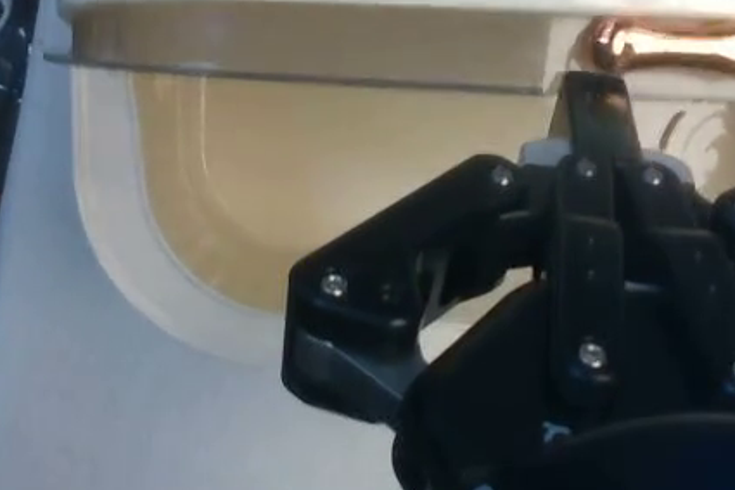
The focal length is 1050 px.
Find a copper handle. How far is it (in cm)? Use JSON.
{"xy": [682, 45], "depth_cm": 24.4}
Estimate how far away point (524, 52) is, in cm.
24.7
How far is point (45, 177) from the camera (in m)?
0.511
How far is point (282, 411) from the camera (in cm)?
53.9
